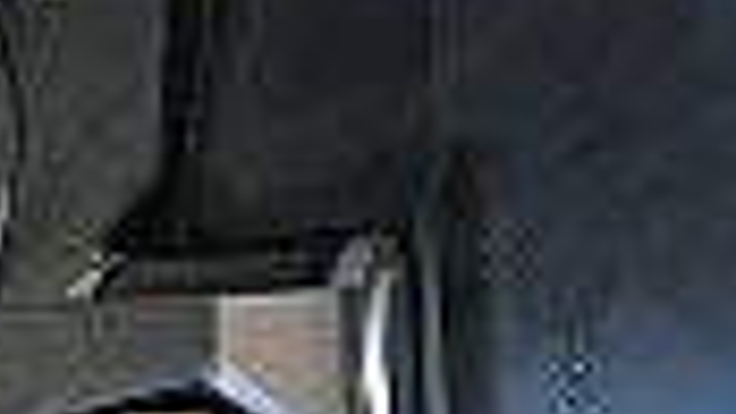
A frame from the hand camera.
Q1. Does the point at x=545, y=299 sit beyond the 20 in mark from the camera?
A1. no

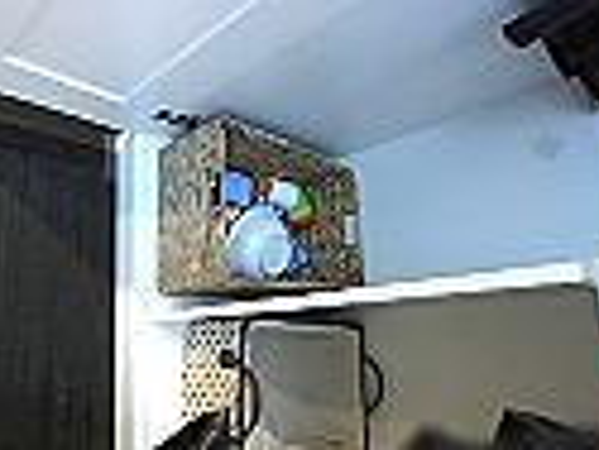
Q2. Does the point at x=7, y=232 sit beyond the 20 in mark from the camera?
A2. yes

